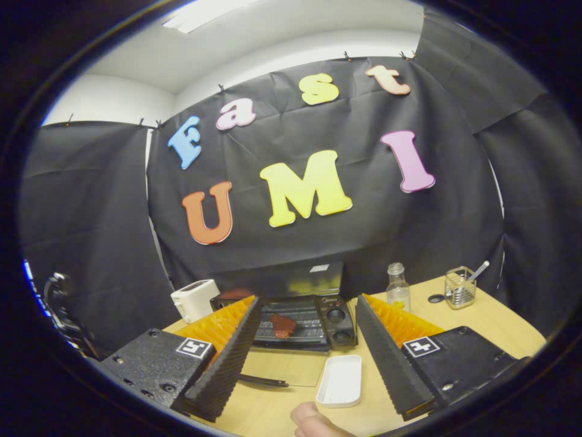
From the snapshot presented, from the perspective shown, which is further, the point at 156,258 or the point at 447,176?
the point at 156,258

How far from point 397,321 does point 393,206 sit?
708mm

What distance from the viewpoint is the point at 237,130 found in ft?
2.987

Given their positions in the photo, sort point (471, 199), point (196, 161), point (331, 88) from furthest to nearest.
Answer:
point (196, 161) → point (331, 88) → point (471, 199)

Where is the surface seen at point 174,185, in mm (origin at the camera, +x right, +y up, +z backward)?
(-687, 222, -986)

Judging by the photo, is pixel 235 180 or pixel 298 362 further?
pixel 235 180

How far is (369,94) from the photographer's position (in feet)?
2.384

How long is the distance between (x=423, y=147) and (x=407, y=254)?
53.2 cm

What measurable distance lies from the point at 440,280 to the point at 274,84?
4.458ft

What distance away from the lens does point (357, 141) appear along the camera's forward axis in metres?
0.750

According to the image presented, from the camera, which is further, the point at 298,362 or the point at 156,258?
the point at 156,258

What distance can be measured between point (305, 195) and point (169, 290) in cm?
94.8

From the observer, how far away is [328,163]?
0.784m

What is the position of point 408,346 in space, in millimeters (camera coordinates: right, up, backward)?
(51, -66, -57)

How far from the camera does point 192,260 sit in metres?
0.943

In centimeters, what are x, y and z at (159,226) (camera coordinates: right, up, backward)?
(-82.5, -4.7, -100.9)

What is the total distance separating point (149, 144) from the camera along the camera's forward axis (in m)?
1.041

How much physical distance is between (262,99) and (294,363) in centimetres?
127.8

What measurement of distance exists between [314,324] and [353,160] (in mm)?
704

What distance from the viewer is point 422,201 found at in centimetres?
65.8

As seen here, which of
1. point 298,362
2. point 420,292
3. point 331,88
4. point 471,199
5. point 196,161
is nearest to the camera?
point 298,362

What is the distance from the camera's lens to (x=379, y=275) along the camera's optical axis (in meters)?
0.704

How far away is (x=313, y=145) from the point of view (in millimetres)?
811
